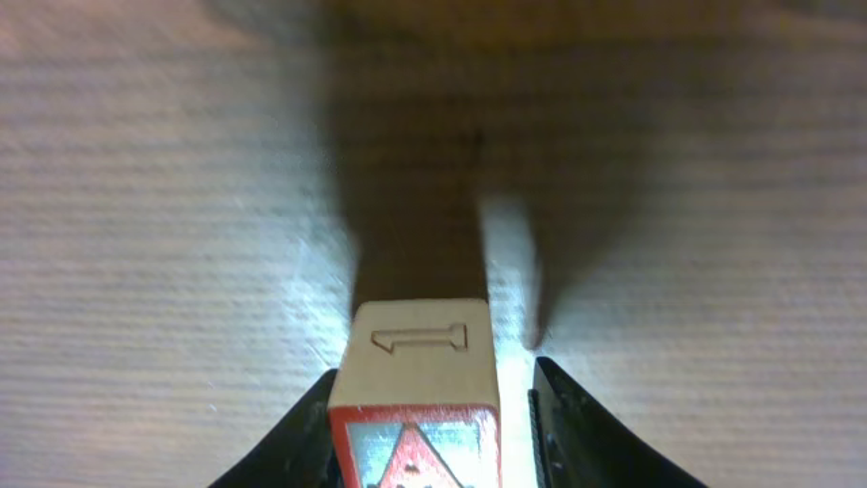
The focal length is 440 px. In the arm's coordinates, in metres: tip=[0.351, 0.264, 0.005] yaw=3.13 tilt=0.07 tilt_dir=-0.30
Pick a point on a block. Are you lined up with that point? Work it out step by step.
Block: at (413, 401)
Spot straight below the gripper: (427, 403)
Error right in the image ≈ -0.001 m
Error up in the image ≈ 0.012 m
Image right, in the arm's axes = (cos(yaw), sin(yaw)) = (cos(3.13), sin(3.13)) = (-1.000, 0.012)
Image up, in the arm's axes = (-sin(yaw), cos(yaw)) = (-0.012, -1.000)
Move = error right × image right + error up × image up = -0.001 × (-1.000, 0.012) + 0.012 × (-0.012, -1.000) = (0.001, -0.012) m
Goal = tip + move = (0.351, 0.264) + (0.001, -0.012) = (0.352, 0.252) m
Length of the move = √(0.001² + (-0.012)²) = 0.012 m
Lined up (within 0.02 m)? 0.012 < 0.02, so yes
